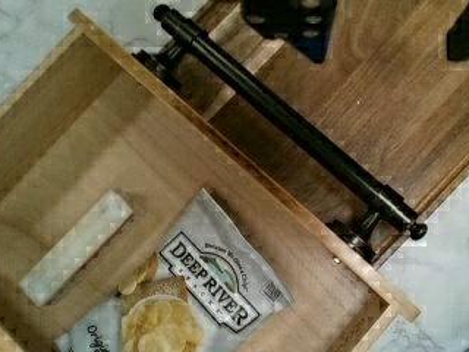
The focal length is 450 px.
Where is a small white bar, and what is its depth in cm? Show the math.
Position in the image: (76, 245)
Edges: (28, 297), (122, 200)
Apparent size = √((122 - 28)² + (297 - 200)²) = 135 px
Physical size ≈ 11.6 cm
Depth = focal length × physical size / apparent size = 450 × 11.6 / 135 = 38.7 cm
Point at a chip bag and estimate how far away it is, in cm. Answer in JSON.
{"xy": [194, 294], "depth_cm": 38.8}
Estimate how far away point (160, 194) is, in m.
0.44
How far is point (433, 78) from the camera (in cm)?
45.1
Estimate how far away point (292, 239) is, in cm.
42.4
